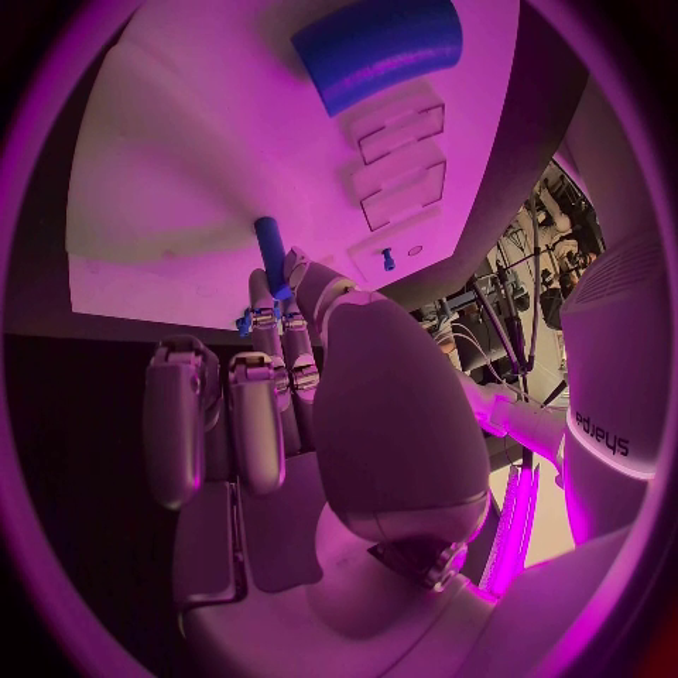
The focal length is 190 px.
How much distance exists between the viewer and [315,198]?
130mm

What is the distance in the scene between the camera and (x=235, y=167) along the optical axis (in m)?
0.09

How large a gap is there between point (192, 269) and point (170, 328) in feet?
0.44

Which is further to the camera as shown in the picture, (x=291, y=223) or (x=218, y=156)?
(x=291, y=223)

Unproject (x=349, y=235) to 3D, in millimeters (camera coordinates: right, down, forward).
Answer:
(15, -83, 184)

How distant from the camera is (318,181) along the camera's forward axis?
0.12 m

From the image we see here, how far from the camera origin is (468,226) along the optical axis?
0.23 metres

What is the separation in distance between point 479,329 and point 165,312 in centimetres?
176.7

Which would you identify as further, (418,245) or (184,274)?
(418,245)

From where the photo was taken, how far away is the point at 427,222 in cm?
18.3

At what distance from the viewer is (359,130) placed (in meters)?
0.09

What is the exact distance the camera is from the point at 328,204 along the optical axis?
0.14m

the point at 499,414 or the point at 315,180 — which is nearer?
the point at 315,180

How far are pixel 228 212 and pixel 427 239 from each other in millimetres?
229

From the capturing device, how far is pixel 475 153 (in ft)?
0.35

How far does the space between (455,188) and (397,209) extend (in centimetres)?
8.1

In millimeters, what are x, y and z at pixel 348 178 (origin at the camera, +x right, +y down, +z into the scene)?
(10, -93, 121)

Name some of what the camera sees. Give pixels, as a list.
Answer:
- board (170, 184)
